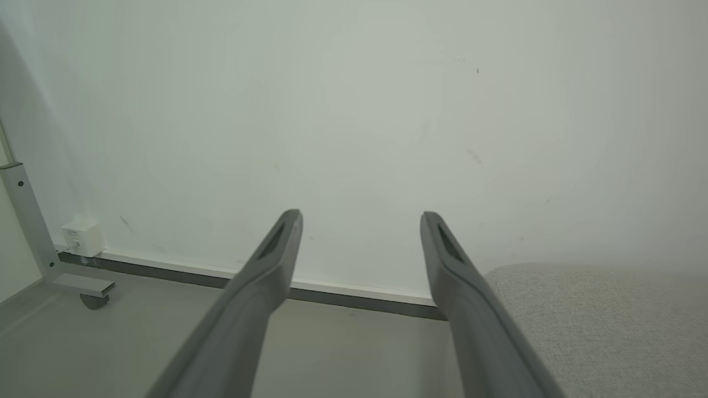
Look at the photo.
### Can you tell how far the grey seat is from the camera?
roughly 291 mm

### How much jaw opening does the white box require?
roughly 96 mm

